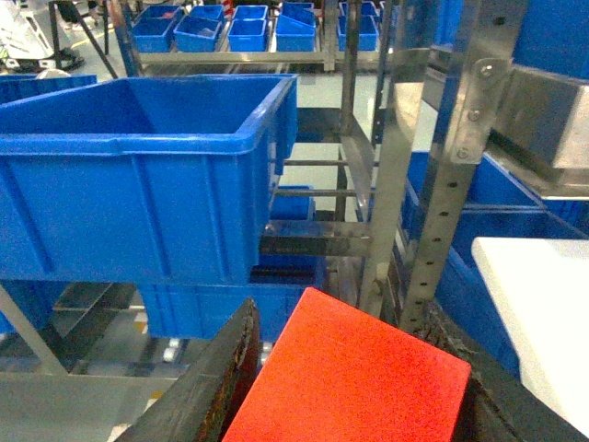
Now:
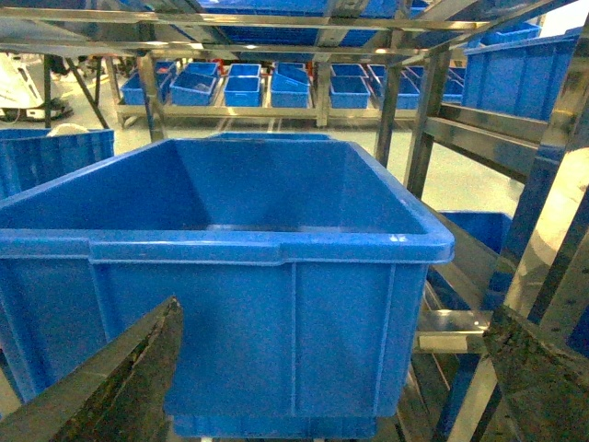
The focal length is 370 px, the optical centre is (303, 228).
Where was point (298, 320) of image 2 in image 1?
[150, 202]
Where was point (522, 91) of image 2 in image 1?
hidden
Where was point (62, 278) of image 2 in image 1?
out of view
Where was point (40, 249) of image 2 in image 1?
out of view
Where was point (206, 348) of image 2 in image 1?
[89, 225]
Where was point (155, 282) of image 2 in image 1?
[37, 170]
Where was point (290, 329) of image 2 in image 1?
[146, 209]
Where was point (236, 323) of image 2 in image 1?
[105, 204]
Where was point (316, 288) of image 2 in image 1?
[155, 175]
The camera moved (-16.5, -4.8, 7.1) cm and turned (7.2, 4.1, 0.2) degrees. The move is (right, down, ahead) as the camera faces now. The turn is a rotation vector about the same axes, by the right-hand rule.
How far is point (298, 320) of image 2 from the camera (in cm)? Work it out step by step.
Same point in image 1: (150, 202)
Lens distortion: small
With the camera's turn undone = (150, 202) rotated by (-7.2, -4.1, -0.2) degrees = (118, 249)
Shift in x = 118 - 298 = -180 px
Pixels from centre = 118 - 303 = -185 px
Depth = (focal length * move right - pixels from centre * move ahead) / shift = (370 * (-16.5) - (-185) * 7.1) / (-180) = (-6105 - (-1313.5)) / (-180) = -4791.5 / (-180) = 26.6 cm
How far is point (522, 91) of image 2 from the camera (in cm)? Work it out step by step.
Same point in image 1: hidden, so can't triangulate
Depth by eye ≈ 80.3 cm
